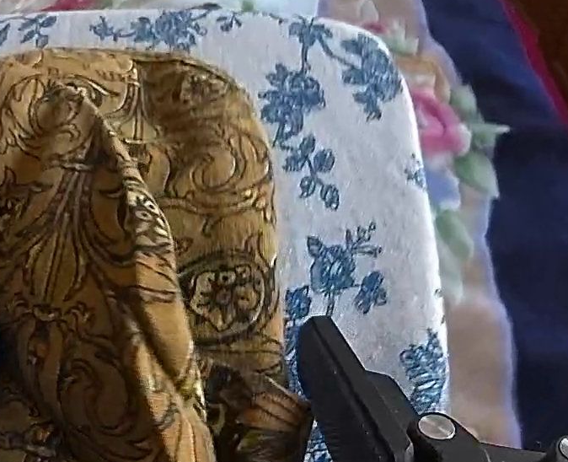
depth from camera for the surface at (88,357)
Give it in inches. I'd estimate 3.7 in.
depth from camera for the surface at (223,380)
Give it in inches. I'd estimate 4.3 in.
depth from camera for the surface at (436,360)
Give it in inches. I'd estimate 5.3 in.
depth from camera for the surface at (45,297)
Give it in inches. I'd estimate 3.9 in.
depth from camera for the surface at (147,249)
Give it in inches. I'd estimate 3.9 in.
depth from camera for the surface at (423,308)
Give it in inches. I'd estimate 5.6 in.
